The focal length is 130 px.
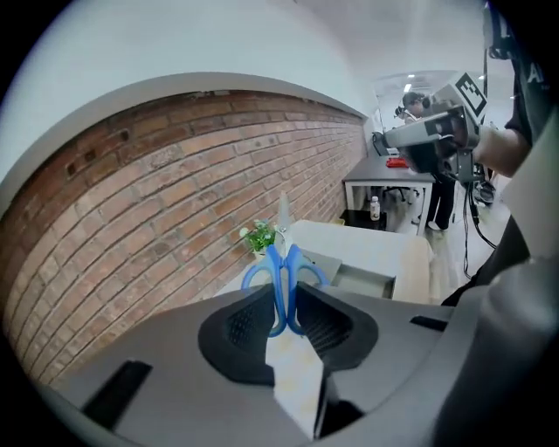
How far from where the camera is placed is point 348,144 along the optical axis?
1.290 m

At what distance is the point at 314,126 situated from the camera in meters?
0.795

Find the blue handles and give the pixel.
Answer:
[281,272]

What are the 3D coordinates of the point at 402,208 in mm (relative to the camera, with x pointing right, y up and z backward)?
(2087, 226, -1793)

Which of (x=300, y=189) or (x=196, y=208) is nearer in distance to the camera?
(x=196, y=208)

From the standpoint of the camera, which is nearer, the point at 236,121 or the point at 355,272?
the point at 355,272

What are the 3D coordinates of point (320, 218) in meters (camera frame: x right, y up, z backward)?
(0.288, 0.019, -0.941)

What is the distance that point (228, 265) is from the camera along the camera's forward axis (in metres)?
0.495

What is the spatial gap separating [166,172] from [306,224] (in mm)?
635

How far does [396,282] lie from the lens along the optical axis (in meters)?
0.293

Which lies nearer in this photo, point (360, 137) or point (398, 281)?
point (398, 281)

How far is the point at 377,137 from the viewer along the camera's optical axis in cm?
180.5

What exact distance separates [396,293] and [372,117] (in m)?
2.874

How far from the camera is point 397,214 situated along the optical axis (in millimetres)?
1719

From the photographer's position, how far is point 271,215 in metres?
0.620

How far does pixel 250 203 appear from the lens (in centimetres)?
53.4

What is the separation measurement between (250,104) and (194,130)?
11.08 inches

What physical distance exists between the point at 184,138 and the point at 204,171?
0.130 metres
